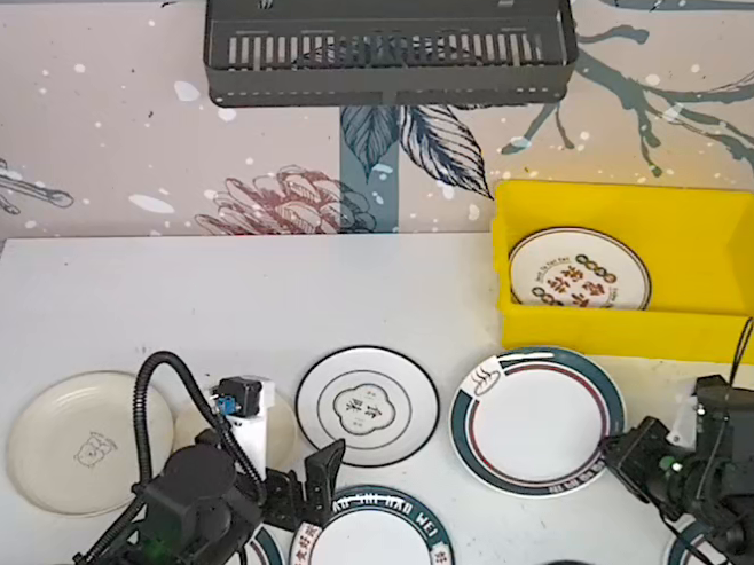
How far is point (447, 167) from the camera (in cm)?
121.9
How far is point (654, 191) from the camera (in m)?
1.224
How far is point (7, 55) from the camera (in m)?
1.061
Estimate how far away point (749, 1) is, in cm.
101.6
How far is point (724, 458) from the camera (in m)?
0.718
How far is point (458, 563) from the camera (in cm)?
90.9
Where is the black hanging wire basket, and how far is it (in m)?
(268, 54), 0.967 m
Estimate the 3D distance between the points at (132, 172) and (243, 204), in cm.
16.8
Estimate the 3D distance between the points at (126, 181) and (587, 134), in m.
0.668
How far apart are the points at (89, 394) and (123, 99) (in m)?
0.396
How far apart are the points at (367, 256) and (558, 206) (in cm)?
29.2
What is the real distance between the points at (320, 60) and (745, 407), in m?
0.673
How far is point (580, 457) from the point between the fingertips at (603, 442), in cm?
3.2
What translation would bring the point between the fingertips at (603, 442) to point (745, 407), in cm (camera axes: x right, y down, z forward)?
5.1, -6.5, -22.1
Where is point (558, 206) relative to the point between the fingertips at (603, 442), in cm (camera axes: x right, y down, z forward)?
2.6, -30.1, 28.5
